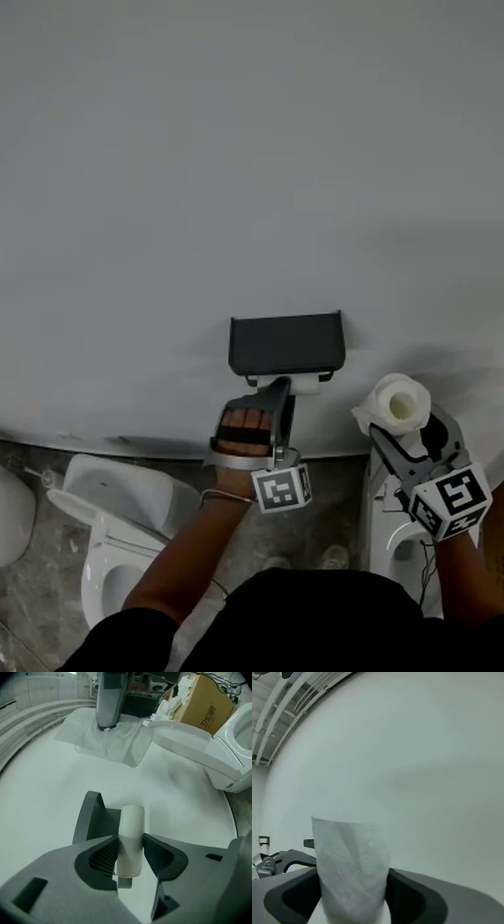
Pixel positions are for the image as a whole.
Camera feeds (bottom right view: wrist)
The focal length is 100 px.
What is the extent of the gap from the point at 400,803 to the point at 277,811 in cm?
96.7

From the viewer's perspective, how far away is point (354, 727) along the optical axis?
16.08 inches

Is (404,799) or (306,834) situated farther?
(306,834)

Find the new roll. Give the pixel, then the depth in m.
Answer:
(352,867), 0.073 m

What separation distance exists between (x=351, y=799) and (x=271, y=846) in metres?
1.001

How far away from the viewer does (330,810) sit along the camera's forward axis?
33.5 centimetres

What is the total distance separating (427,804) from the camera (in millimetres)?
225

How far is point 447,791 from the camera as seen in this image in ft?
0.712

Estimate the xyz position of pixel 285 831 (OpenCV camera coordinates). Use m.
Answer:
(-0.581, 0.202, 0.467)

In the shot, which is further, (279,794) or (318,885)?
(279,794)

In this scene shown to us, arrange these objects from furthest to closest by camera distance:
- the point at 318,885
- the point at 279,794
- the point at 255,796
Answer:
the point at 255,796 > the point at 279,794 > the point at 318,885

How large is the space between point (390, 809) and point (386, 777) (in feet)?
0.281

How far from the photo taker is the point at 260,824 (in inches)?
38.28

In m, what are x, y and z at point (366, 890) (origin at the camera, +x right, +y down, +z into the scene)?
(-0.006, 0.083, 0.072)

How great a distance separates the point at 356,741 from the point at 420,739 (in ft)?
0.730

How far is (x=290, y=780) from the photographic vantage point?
23.47 inches

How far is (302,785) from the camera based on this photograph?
47.7 cm

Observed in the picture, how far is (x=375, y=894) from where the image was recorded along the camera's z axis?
0.246 feet
